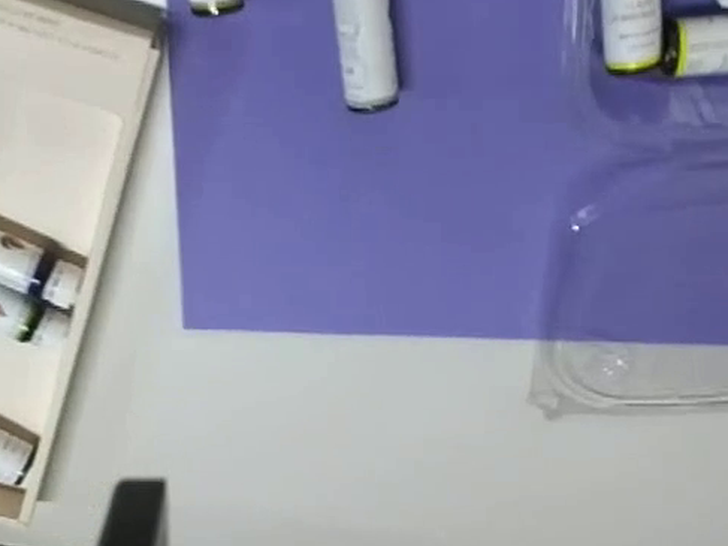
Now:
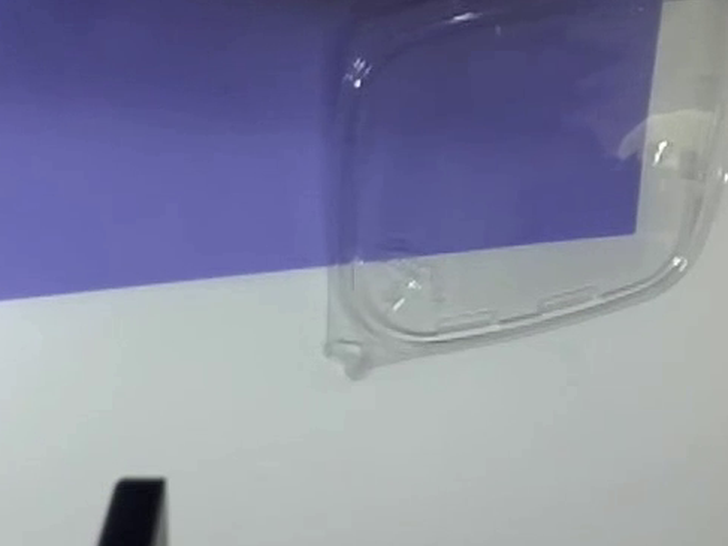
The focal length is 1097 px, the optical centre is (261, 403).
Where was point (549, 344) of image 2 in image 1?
[720, 423]
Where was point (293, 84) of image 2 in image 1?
[530, 217]
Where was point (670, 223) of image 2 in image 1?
out of view
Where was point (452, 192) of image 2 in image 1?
[650, 303]
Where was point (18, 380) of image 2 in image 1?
[300, 386]
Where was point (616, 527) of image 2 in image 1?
out of view
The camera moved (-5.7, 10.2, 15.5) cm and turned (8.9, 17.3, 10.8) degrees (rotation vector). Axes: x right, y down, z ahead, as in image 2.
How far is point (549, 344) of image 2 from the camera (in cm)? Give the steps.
Same point in image 1: (720, 423)
Lens distortion: small
Without the rotation = (720, 423) rotated by (-8.9, -17.3, -10.8) degrees = (380, 536)
Shift in y = 536 − 344 = 192 px
Pixels from centre = 536 − 403 = 133 px
Depth = (focal length × move down − pixels from centre × move ahead) ÷ shift = (1097 × 10.2 − 133 × 15.5) ÷ 192 = (11189.4 − 2061.5) ÷ 192 = 9127.9 ÷ 192 = 47.5 cm
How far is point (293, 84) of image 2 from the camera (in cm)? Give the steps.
Same point in image 1: (530, 217)
Lens distortion: small
Without the rotation = (530, 217) rotated by (-8.9, -17.3, -10.8) degrees = (171, 377)
Shift in y = 377 − 84 = 293 px
Pixels from centre = 377 − 403 = -26 px
Depth = (focal length × move down − pixels from centre × move ahead) ÷ shift = (1097 × 10.2 − (-26) × 15.5) ÷ 293 = (11189.4 − (-403)) ÷ 293 = 11592.4 ÷ 293 = 39.6 cm
